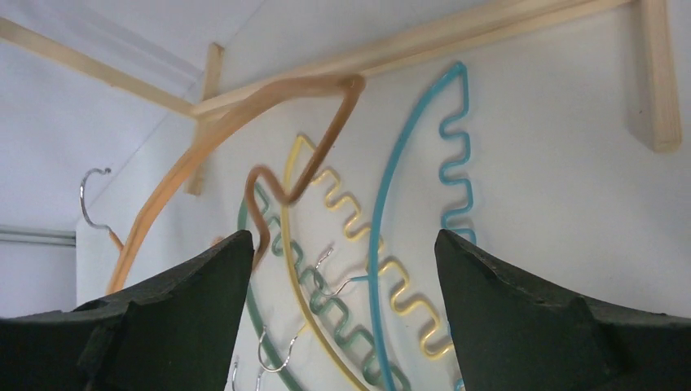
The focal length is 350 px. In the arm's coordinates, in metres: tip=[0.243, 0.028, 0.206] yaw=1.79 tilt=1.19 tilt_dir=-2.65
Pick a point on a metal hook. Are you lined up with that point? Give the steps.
Metal hook: pixel (270, 370)
Spot straight below the gripper: (471, 256)
Error right in the picture ≈ -0.248 m
Error up in the picture ≈ -0.131 m
Picture right, in the arm's axes = (cos(yaw), sin(yaw)) = (cos(1.79), sin(1.79)) = (-0.217, 0.976)
Picture up, in the arm's axes = (-sin(yaw), cos(yaw)) = (-0.976, -0.217)
Move = error right × picture right + error up × picture up = -0.248 × (-0.217, 0.976) + (-0.131) × (-0.976, -0.217) = (0.182, -0.214) m
Goal = tip + move = (0.243, 0.028) + (0.182, -0.214) = (0.425, -0.186) m
Length of the move = √(0.182² + (-0.214)²) = 0.281 m
Lined up (within 0.02 m)? 0.281 ≥ 0.02, so no
